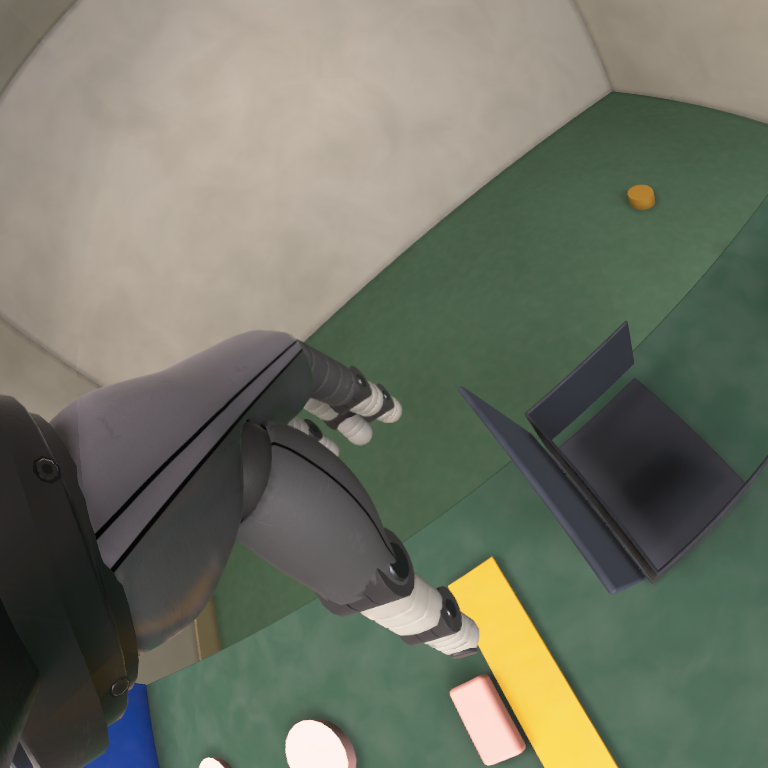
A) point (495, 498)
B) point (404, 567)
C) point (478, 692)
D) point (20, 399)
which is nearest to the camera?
point (404, 567)

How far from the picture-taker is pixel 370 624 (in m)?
0.344

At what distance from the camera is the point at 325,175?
1734 mm

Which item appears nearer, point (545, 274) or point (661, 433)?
point (661, 433)

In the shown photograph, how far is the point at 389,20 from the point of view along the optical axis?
1.311m

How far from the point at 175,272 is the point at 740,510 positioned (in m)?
2.146

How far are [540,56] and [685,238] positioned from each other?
4.857 feet

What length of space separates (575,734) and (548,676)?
0.188 feet

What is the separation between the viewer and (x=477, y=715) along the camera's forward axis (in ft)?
0.739

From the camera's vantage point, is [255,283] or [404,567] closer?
[404,567]

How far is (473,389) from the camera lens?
1371 millimetres

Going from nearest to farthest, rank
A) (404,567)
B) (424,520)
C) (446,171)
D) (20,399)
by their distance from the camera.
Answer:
1. (404,567)
2. (424,520)
3. (20,399)
4. (446,171)

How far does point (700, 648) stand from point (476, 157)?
2.302m

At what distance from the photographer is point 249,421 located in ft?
0.278

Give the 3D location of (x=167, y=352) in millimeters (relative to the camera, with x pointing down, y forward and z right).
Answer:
(-178, 1973, -1224)

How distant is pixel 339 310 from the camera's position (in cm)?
220.8

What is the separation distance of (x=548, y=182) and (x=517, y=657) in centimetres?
207.3

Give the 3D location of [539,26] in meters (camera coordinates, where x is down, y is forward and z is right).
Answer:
(-2.080, 1.464, 0.905)

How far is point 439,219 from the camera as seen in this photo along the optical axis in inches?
82.15

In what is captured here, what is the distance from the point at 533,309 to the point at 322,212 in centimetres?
115.6

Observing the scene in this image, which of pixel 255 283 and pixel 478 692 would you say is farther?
pixel 255 283

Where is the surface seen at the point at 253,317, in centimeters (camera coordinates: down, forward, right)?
(-36.7, 205.7, -72.1)

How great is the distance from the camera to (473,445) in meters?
1.253
